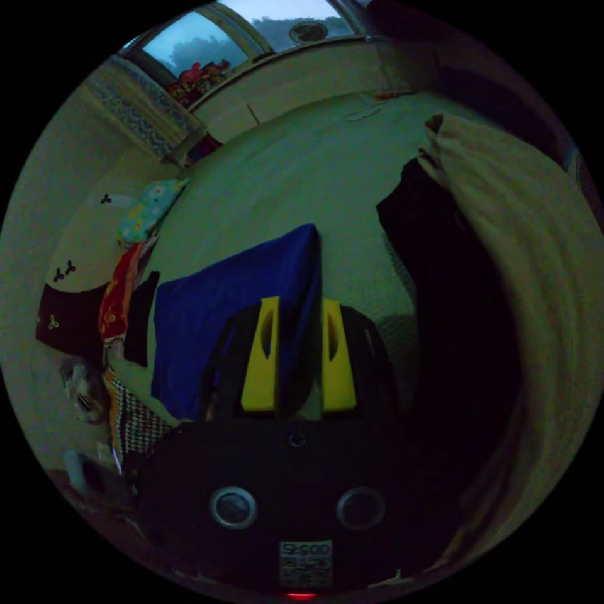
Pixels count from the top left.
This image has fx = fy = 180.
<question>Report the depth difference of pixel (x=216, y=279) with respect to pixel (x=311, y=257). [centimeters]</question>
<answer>Close to 13.1cm.</answer>
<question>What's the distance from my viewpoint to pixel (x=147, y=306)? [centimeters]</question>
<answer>Around 67.2cm.</answer>
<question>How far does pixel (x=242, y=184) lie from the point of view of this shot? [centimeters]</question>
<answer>That's 65.1cm.</answer>
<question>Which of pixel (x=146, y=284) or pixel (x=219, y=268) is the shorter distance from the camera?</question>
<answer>Pixel (x=219, y=268) is closer.</answer>
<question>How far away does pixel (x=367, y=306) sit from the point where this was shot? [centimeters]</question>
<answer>Roughly 28.4cm.</answer>
